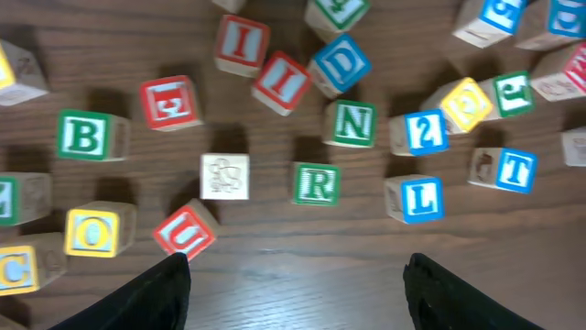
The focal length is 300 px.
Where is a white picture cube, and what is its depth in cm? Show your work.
Pixel: (225, 176)
Edges: (200, 176), (249, 176)
Apparent size = 249 − 200 = 49 px
Actual size ≈ 3.2 cm
Distance = focal length × actual size ÷ apparent size = 300 × 3.2 ÷ 49 = 19.6 cm
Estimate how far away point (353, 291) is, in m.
0.243
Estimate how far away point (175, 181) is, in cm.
22.2
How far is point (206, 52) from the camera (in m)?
0.220
